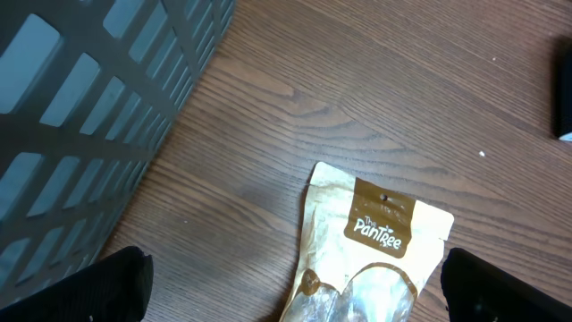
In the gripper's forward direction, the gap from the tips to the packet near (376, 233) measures 15 cm.
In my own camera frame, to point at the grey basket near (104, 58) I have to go up.
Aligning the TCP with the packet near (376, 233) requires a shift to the right.
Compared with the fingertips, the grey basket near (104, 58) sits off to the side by 7 cm to the left.
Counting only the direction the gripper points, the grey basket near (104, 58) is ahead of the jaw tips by 5 cm.
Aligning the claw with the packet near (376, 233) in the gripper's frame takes 9 cm to the right and 11 cm down.
